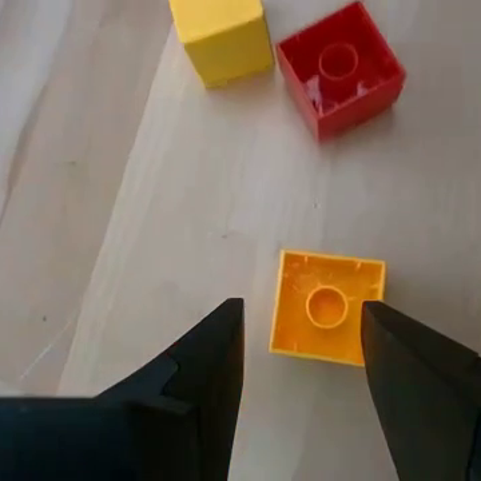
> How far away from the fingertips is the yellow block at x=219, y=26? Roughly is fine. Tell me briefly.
The gap between the jaw tips and the yellow block at x=219, y=26 is about 10 centimetres.
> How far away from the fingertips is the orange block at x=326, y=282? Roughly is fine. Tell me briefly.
The gap between the jaw tips and the orange block at x=326, y=282 is about 3 centimetres.
